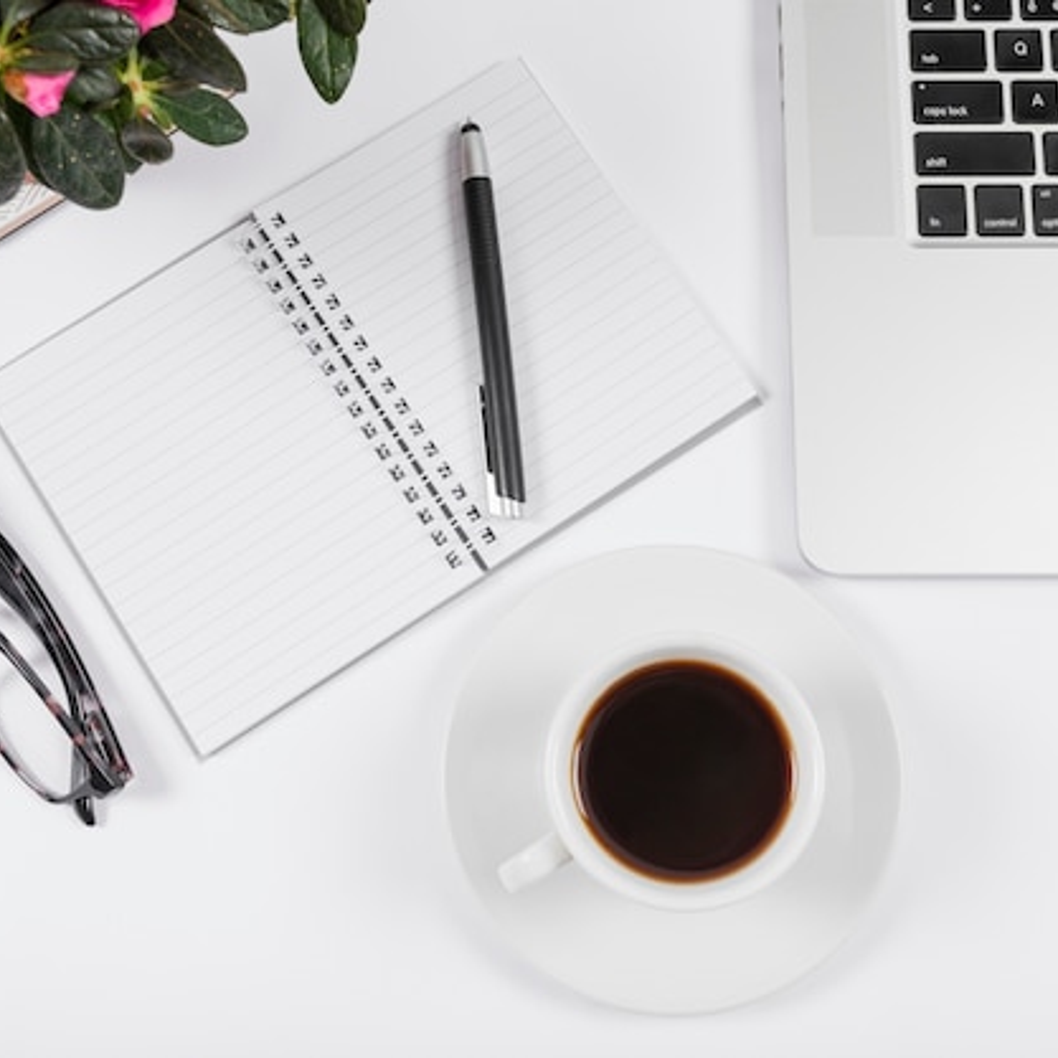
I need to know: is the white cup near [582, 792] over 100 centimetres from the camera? No.
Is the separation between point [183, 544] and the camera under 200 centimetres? Yes.
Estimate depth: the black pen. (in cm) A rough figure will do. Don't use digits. Seventy-nine centimetres.
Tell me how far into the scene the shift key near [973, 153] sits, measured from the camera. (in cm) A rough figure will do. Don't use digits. Eighty centimetres.
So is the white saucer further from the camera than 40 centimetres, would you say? Yes.
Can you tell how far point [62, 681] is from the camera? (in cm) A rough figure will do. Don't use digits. Seventy-nine centimetres.
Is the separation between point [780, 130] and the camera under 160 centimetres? Yes.
